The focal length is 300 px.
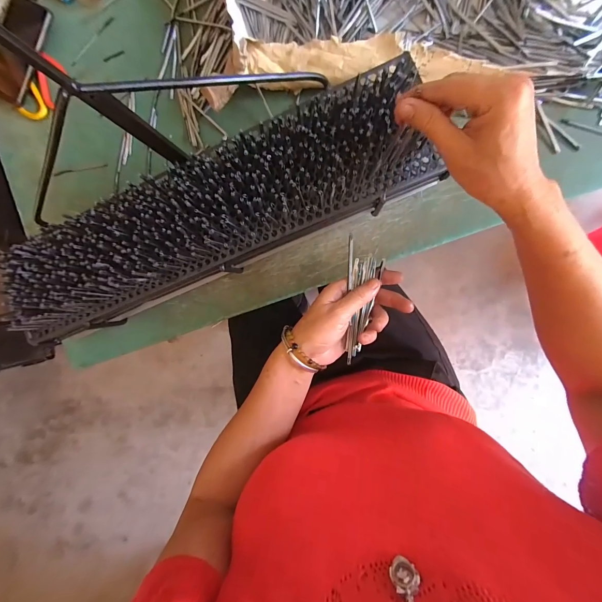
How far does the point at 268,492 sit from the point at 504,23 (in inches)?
24.75

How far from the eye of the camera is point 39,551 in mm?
1433

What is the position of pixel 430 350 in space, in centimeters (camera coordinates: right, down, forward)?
(20.3, 7.6, 46.5)

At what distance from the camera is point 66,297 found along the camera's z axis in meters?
0.379

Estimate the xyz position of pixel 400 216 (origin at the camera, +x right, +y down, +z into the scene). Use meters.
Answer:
(0.145, -0.123, 0.422)

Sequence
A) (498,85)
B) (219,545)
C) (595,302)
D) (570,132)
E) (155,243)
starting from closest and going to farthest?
(498,85) < (595,302) < (219,545) < (155,243) < (570,132)

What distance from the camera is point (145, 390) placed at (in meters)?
1.324

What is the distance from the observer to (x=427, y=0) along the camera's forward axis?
38.8 cm

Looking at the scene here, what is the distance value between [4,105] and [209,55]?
0.388 m

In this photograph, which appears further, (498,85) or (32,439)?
(32,439)

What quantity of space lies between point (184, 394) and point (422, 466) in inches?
43.61

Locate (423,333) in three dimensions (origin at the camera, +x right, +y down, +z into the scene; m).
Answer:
(0.200, 0.051, 0.482)

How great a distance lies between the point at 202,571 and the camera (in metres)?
0.238

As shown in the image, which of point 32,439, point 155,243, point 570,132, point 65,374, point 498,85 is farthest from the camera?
point 32,439

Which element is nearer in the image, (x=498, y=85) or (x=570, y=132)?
(x=498, y=85)

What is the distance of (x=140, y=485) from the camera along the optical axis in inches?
51.89

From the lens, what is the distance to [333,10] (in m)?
0.392

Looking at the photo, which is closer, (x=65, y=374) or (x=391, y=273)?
(x=391, y=273)

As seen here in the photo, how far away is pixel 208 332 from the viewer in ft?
3.752

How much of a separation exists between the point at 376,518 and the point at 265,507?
0.323 ft

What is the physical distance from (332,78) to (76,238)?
397 mm

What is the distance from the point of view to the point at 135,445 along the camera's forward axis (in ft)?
4.033

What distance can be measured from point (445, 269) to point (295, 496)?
3.079ft
